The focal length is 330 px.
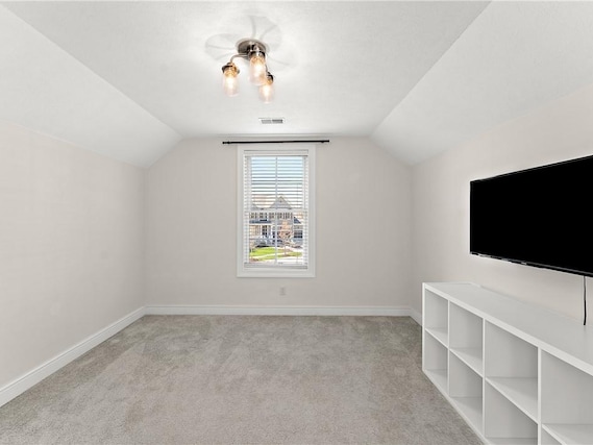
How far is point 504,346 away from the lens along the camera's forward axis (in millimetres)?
2013

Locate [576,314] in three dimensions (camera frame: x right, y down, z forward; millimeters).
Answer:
(1627, 533, 1959)

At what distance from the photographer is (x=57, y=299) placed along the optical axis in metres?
3.00

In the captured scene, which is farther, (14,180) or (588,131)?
(14,180)

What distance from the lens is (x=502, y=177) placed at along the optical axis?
235cm

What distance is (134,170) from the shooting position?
442 centimetres

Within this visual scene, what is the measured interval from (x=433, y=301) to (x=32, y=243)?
3355mm

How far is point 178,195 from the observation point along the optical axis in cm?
467

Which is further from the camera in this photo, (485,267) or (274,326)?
(274,326)

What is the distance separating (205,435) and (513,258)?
2.30 meters

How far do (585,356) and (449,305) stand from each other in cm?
104

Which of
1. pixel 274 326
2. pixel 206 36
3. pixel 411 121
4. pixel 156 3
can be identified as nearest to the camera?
pixel 156 3

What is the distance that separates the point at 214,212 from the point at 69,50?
269cm

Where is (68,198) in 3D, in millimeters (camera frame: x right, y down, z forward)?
(-2178, -228, 3146)

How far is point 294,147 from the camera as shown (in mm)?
4656

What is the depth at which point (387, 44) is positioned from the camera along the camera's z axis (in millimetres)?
2179

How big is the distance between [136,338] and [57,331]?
905 mm

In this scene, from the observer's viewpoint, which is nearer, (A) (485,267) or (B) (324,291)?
(A) (485,267)

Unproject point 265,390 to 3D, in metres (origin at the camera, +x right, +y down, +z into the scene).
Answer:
(-0.25, 1.32, 2.61)

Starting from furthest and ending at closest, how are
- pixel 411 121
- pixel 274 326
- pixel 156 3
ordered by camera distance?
pixel 274 326 > pixel 411 121 > pixel 156 3

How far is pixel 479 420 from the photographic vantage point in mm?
2122

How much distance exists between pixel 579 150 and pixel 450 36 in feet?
3.32

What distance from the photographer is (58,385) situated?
8.77 feet
